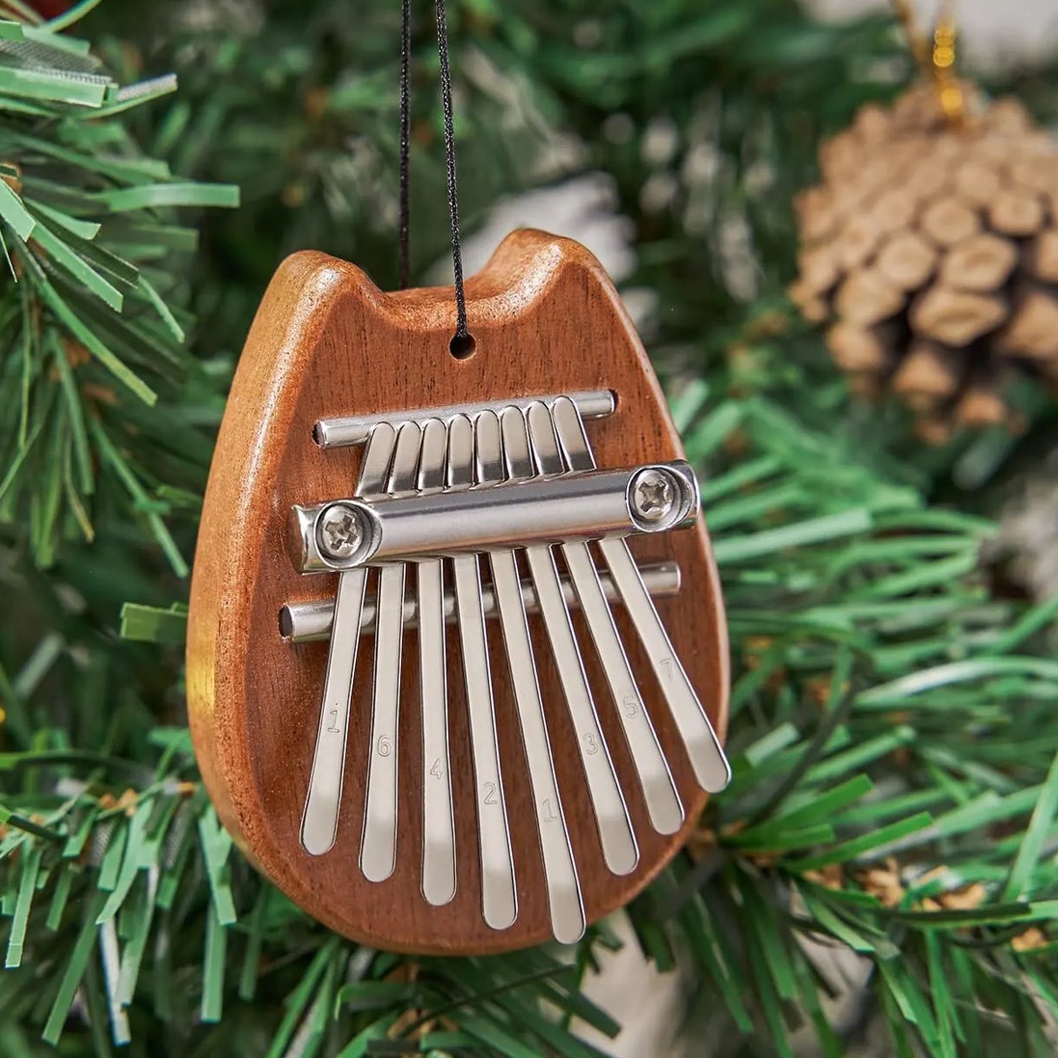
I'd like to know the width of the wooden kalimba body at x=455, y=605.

5.8 centimeters

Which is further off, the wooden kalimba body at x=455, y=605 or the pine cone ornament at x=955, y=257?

the pine cone ornament

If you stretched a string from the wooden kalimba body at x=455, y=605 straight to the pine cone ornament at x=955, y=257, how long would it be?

11.3 centimeters

